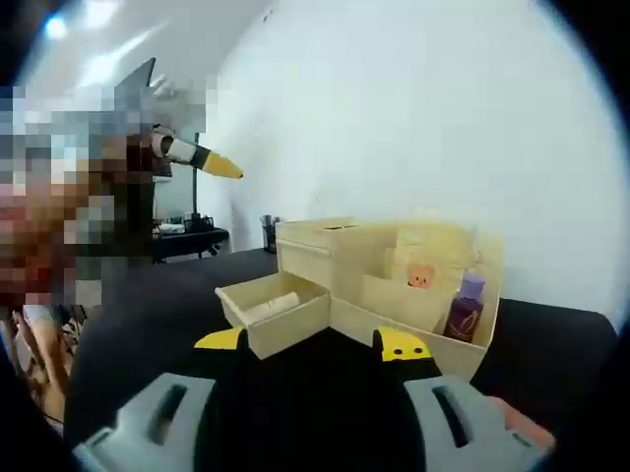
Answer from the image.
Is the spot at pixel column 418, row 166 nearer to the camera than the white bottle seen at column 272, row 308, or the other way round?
The white bottle seen at column 272, row 308 is closer to the camera.
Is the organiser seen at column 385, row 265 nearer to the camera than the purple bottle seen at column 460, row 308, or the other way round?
The purple bottle is closer to the camera.
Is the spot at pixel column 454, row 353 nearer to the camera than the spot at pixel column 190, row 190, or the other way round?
The spot at pixel column 454, row 353 is closer to the camera.
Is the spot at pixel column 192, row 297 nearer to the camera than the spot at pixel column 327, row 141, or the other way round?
The spot at pixel column 192, row 297 is closer to the camera.
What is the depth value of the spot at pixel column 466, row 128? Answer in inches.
Around 12.0 in.
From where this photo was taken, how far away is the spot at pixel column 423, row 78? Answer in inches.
Roughly 13.4 in from the viewpoint.
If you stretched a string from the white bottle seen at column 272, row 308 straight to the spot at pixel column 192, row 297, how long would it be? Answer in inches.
~7.9 in
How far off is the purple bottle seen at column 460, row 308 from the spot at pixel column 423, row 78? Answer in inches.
My estimate is 19.5 in.
